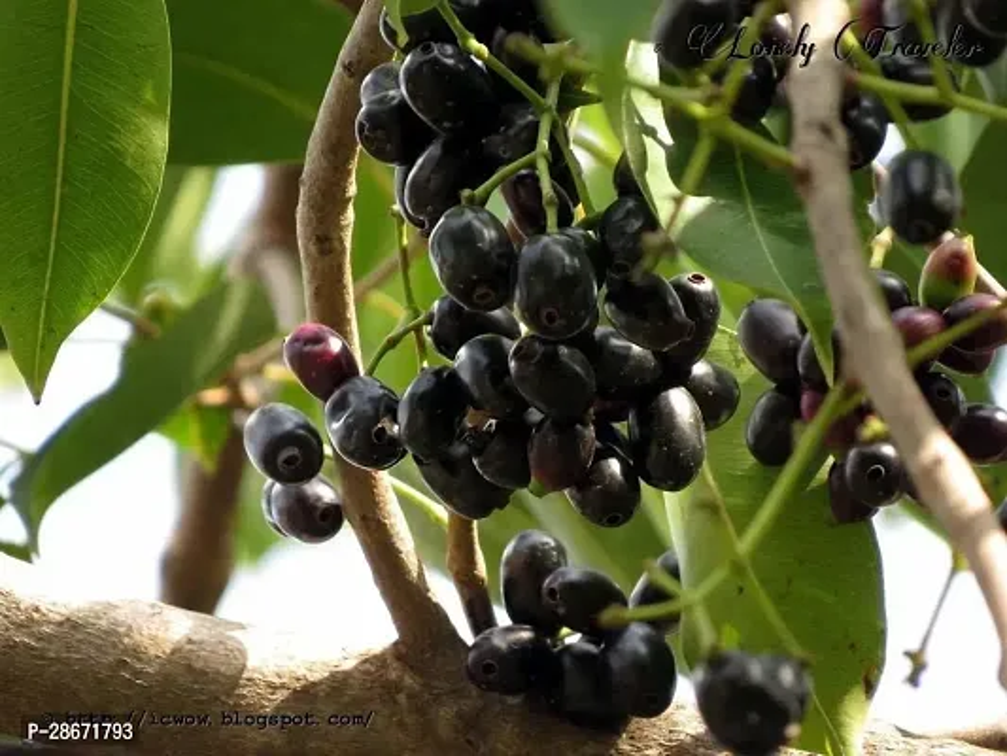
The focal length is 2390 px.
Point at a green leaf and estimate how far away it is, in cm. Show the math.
Pixel: (144, 394)
Opposite edges: (16, 505), (261, 292)
Apparent size = sqrt((261 - 16)^2 + (505 - 292)^2) = 325 px
Actual size ≈ 10.0 cm
Distance from the camera = focal length * actual size / apparent size = 2390 * 10.0 / 325 = 73.5 cm
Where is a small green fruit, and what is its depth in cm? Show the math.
Pixel: (949, 273)
Opposite edges: (930, 307), (970, 237)
Apparent size = sqrt((970 - 930)^2 + (307 - 237)^2) = 81 px
Actual size ≈ 1.7 cm
Distance from the camera = focal length * actual size / apparent size = 2390 * 1.7 / 81 = 50.2 cm
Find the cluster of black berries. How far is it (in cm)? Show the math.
Pixel: (579, 656)
Opposite edges: (501, 581), (667, 705)
Apparent size = sqrt((667 - 501)^2 + (705 - 581)^2) = 207 px
Actual size ≈ 4.9 cm
Distance from the camera = focal length * actual size / apparent size = 2390 * 4.9 / 207 = 56.6 cm
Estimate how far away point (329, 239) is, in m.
0.57
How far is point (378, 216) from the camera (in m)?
0.85
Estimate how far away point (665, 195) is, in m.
0.50
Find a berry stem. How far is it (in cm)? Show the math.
Pixel: (409, 286)
Opposite edges: (395, 208), (422, 369)
Apparent size = sqrt((422 - 395)^2 + (369 - 208)^2) = 163 px
Actual size ≈ 3.9 cm
Distance from the camera = focal length * actual size / apparent size = 2390 * 3.9 / 163 = 57.2 cm
